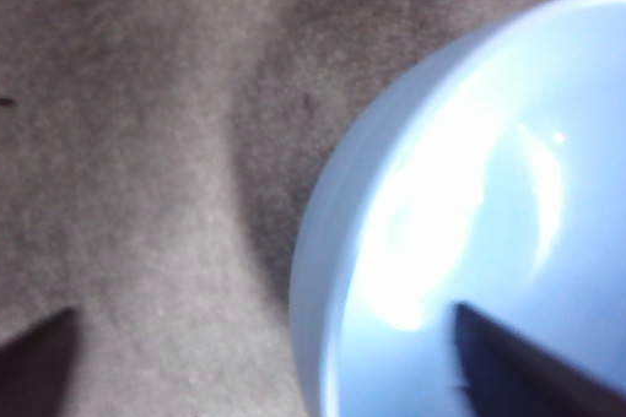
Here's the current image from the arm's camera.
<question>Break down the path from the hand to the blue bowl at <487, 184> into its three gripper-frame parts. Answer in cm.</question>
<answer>6.2 centimeters to the right, 1.5 centimeters up, 4.6 centimeters forward</answer>
